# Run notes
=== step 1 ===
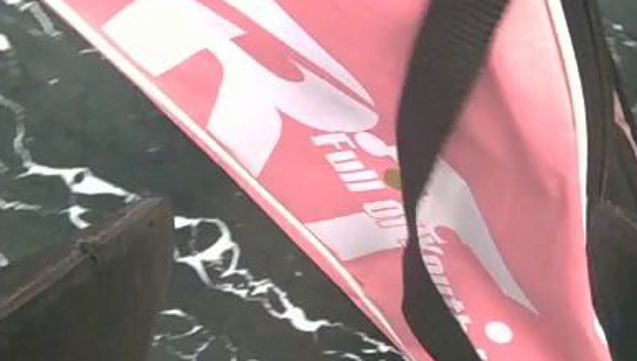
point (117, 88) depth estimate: 320 mm
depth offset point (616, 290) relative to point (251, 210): -215 mm
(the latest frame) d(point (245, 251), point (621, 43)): 212 mm
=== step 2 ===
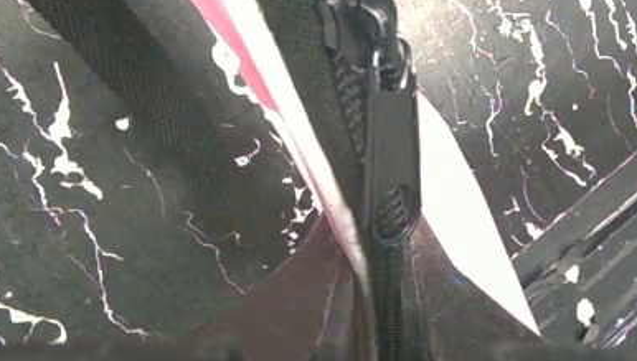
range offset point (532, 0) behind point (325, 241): 262 mm
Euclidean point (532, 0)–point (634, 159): 127 mm
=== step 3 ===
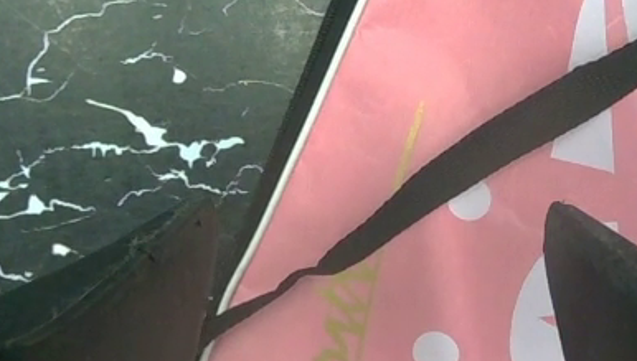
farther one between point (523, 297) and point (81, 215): Point (81, 215)
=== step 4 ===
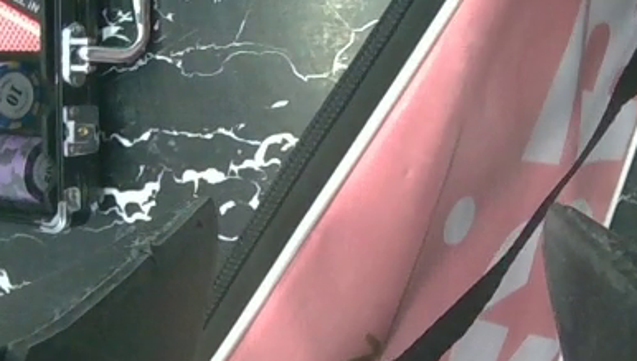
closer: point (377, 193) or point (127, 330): Point (127, 330)
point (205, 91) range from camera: 416 mm
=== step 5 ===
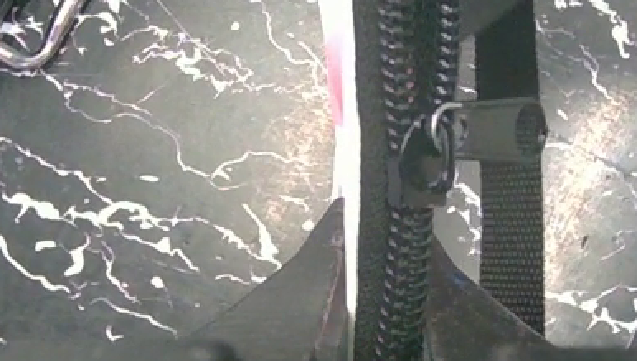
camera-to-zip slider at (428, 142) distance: 82 mm
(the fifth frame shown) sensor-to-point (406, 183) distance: 81 mm
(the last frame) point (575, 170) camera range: 412 mm
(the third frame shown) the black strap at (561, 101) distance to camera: 234 mm
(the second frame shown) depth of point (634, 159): 429 mm
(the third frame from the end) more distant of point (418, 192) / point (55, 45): Point (55, 45)
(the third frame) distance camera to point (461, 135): 248 mm
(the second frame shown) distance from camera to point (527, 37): 383 mm
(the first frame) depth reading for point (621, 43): 342 mm
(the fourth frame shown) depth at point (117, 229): 458 mm
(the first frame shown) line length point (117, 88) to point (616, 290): 247 mm
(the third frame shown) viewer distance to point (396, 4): 247 mm
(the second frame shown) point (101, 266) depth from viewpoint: 349 mm
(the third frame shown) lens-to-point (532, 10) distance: 232 mm
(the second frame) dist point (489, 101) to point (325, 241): 291 mm
